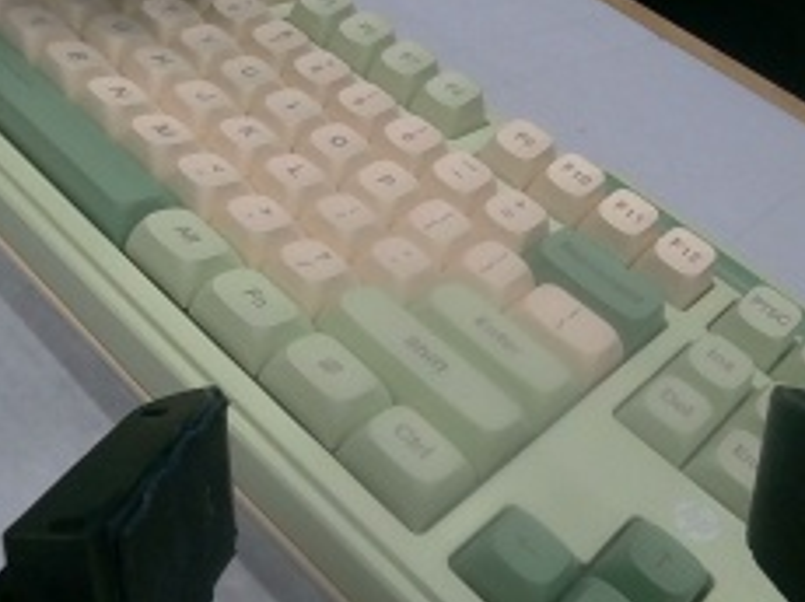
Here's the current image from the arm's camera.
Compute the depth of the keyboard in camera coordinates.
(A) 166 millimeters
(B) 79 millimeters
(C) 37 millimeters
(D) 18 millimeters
A
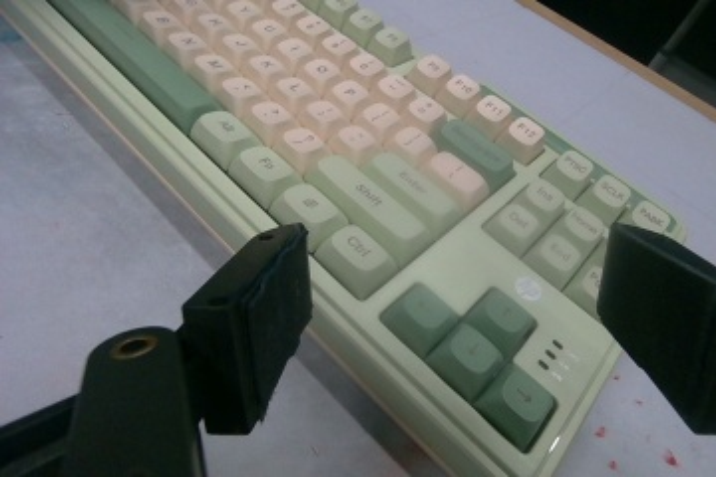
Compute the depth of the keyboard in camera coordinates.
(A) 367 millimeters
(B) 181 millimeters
B
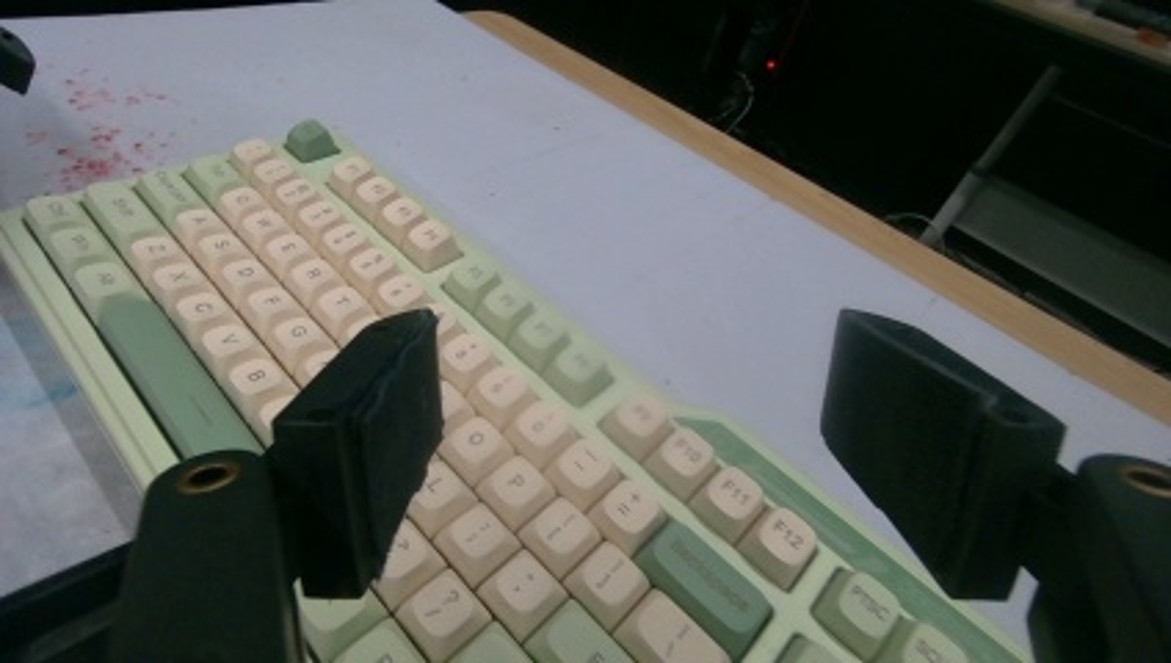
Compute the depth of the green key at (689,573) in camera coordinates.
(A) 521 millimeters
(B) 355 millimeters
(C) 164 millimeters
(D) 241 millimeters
C
